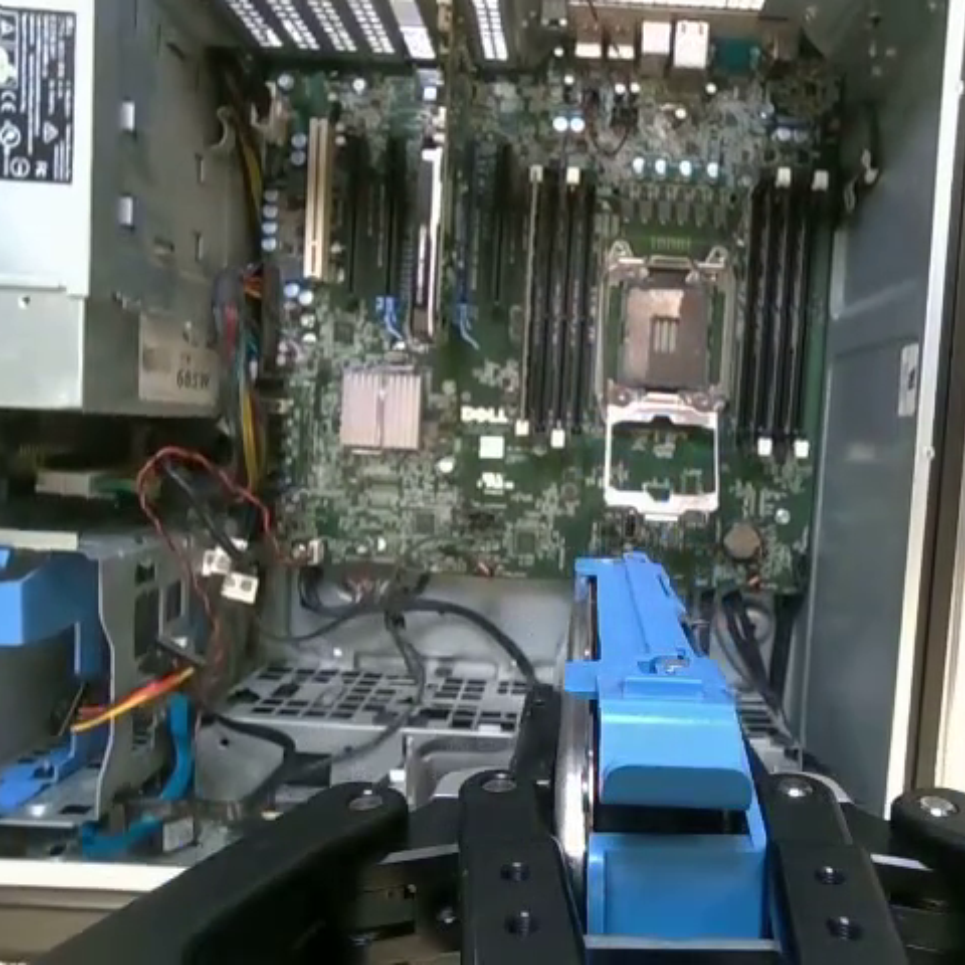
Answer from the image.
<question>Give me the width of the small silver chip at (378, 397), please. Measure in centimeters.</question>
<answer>4.4cm</answer>
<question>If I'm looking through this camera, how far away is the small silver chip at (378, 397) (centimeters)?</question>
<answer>44.2cm</answer>
